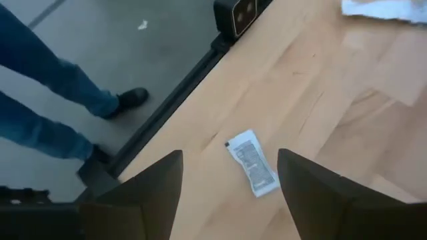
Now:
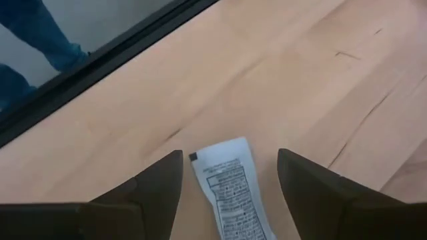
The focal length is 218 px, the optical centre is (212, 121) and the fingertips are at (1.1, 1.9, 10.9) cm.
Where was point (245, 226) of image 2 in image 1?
[259, 171]
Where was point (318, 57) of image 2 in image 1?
[283, 77]
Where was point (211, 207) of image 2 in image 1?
[241, 166]
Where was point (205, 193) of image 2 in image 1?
[236, 160]
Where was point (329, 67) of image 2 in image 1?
[290, 82]
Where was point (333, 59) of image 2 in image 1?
[291, 77]
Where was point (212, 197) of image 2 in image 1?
[240, 161]
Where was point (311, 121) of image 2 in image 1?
[283, 114]
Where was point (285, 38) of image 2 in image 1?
[263, 70]
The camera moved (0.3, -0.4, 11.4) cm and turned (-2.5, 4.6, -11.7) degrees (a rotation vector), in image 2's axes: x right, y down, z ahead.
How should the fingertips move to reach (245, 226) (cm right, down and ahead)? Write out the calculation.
In image 1: (259, 171)
Lens distortion: small
Without the rotation = (259, 171) rotated by (2.5, -4.6, 11.7) degrees = (231, 167)
Shift in y = 167 − 226 = -59 px
Pixels from centre = 167 − 121 = 46 px
Depth = (focal length × move down − pixels from centre × move ahead) / shift = (218 × (-0.4) − 46 × 11.4) / (-59) = (-87.2 − 524.4) / (-59) = -611.6 / (-59) = 10.4 cm
Right of the camera = (x − centre x) × depth / focal length = (245 − 212) × 10.4 / 218 = 1.6 cm
Down from the camera = (y − centre y) × depth / focal length = (226 − 121) × 10.4 / 218 = 5.0 cm
Offset = (right, down, depth) − fingertips = (1.6, 5.0, 10.4) − (1.1, 1.9, 10.9) = (0.5, 3.1, -0.5) cm
Between the fingers? no
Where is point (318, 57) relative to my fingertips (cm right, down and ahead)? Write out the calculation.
In image 1: (283, 77)
Lens distortion: small
Without the rotation = (283, 77) rotated by (2.5, -4.6, 11.7) degrees = (273, 82)
Shift in x = 273 − 318 = -45 px
Pixels from centre = 273 − 212 = 61 px
Depth = (focal length × move right − pixels from centre × move ahead) / shift = (218 × 0.3 − 61 × 11.4) / (-45) = (65.4 − 695.4) / (-45) = -630 / (-45) = 14.0 cm
Right of the camera = (x − centre x) × depth / focal length = (318 − 212) × 14.0 / 218 = 6.8 cm
Down from the camera = (y − centre y) × depth / focal length = (57 − 121) × 14.0 / 218 = -4.1 cm
Offset = (right, down, depth) − fingertips = (6.8, -4.1, 14.0) − (1.1, 1.9, 10.9) = (5.7, -6.0, 3.1) cm
Between the fingers? no
